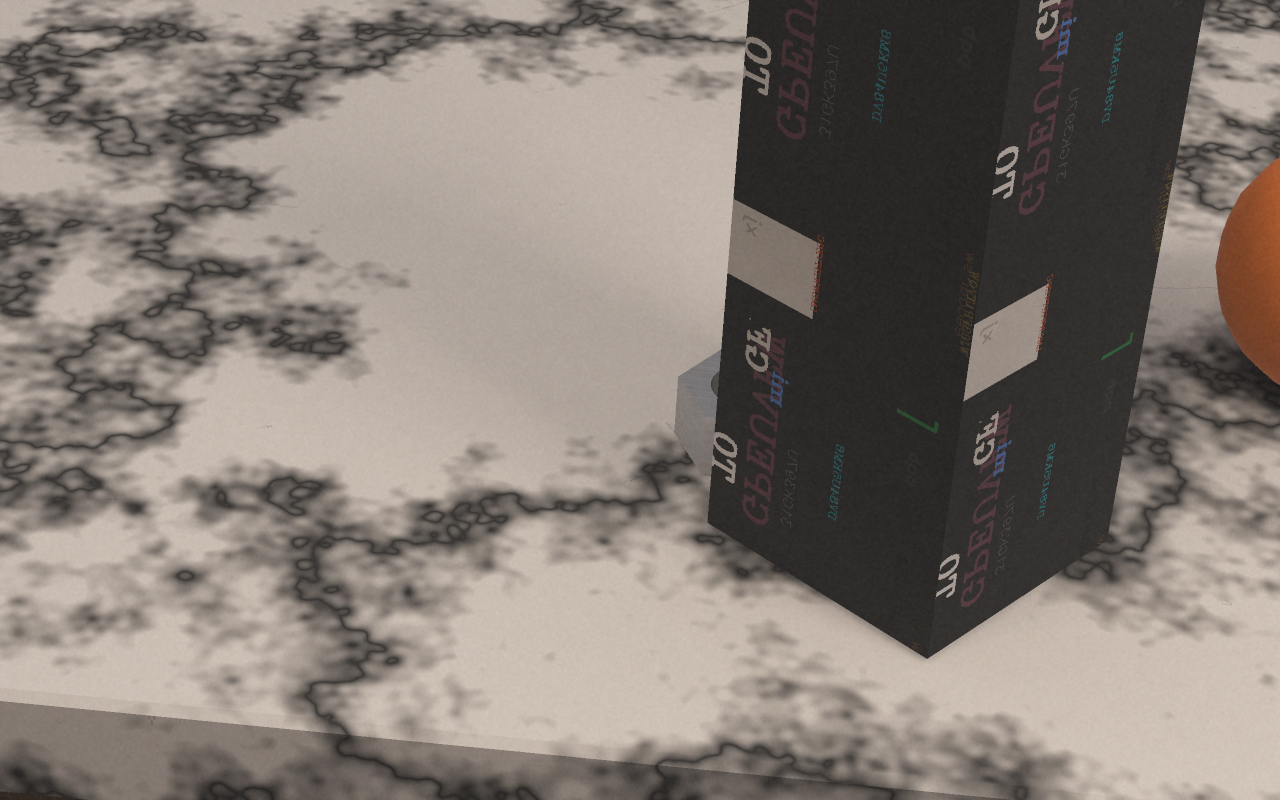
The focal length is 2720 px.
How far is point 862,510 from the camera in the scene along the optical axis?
603 millimetres

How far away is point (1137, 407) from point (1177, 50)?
149mm

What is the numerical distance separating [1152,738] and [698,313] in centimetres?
19.2

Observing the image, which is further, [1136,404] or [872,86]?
[1136,404]

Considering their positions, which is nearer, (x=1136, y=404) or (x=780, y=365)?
(x=780, y=365)

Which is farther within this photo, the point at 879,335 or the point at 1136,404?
the point at 1136,404

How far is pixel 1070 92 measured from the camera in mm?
545

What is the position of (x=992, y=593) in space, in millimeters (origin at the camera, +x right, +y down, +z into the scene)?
(80, 44, 615)

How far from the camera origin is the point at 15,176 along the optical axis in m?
0.766

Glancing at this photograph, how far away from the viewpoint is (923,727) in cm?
58.7

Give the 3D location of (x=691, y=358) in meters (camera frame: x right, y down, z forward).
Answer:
(0.013, -0.011, 0.705)

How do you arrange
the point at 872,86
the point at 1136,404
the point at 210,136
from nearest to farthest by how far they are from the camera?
the point at 872,86, the point at 1136,404, the point at 210,136

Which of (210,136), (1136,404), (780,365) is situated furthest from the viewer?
(210,136)

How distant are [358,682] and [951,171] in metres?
0.170

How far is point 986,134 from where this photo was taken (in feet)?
1.755

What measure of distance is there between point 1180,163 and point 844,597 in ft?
0.818

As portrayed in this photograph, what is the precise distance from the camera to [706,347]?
2.329 ft

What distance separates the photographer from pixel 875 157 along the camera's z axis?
0.559 metres

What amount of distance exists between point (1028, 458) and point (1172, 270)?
0.175 m

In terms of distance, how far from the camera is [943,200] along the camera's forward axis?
1.804 ft

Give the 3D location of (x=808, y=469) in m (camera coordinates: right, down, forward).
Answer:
(0.038, 0.016, 0.611)

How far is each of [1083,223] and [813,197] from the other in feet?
0.187

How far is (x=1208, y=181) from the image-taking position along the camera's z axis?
799 millimetres
